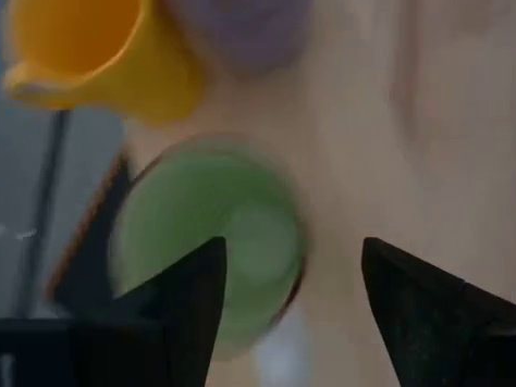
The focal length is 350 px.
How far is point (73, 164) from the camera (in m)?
1.349
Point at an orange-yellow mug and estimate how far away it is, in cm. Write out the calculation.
Pixel: (100, 51)
Endpoints: (16, 60), (197, 60)
Size in pixels = 197 - 16 = 181 px
Physical size ≈ 10.3 cm
Distance from the camera = focal length × physical size / size in pixels = 350 × 10.3 / 181 = 19.9 cm
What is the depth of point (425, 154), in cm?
36.5
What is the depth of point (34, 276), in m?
1.338
